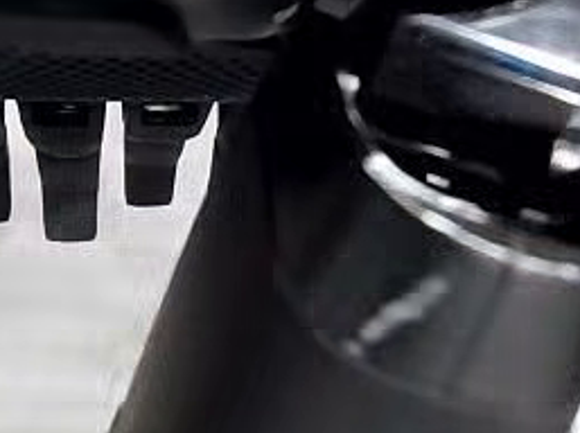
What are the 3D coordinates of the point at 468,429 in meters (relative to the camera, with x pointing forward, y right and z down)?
(0.070, 0.016, 0.020)

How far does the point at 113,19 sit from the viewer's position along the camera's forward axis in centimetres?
6.1

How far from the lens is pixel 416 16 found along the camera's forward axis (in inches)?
2.56

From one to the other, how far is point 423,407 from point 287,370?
0.013m

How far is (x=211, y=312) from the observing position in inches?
3.16

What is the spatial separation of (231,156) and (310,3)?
0.020 m

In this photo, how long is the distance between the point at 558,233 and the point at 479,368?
14 millimetres

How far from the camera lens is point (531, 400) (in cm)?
7.0

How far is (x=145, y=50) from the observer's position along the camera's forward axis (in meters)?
0.069

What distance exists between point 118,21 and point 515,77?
0.038 meters

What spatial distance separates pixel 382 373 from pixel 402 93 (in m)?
0.027

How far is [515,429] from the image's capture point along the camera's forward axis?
0.234ft

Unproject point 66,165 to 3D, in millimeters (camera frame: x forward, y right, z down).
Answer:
(139, -47, -11)

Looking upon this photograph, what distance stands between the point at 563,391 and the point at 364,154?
0.029m

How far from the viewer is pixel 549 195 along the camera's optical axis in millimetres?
71

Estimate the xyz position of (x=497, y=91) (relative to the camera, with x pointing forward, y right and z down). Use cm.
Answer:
(7.0, 2.0, -1.2)

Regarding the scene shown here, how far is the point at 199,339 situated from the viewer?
0.269ft

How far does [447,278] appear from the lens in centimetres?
6.5
